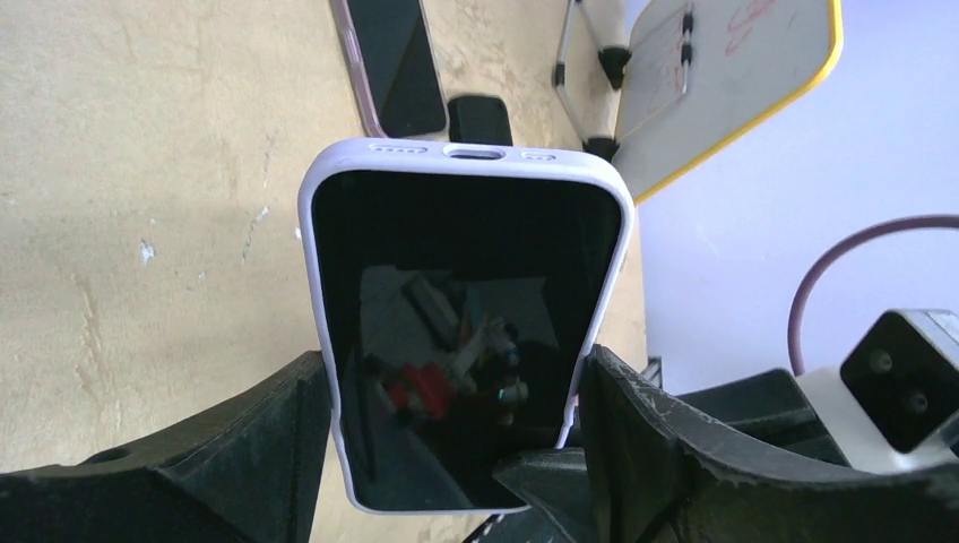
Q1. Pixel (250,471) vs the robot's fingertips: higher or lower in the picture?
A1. lower

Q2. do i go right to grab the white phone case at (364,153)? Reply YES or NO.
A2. NO

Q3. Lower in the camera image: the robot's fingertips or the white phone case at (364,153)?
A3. the robot's fingertips

